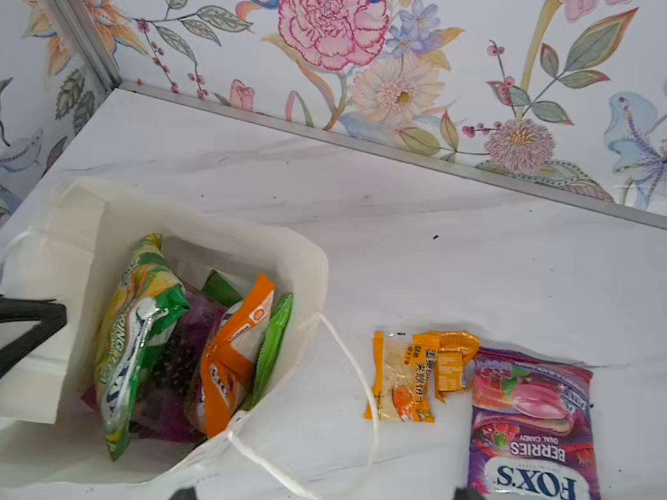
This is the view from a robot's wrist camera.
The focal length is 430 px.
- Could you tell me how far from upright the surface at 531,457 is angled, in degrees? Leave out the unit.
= 61
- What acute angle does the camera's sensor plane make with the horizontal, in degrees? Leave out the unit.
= 32
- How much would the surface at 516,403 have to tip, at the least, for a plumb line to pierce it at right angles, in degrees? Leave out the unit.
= 7
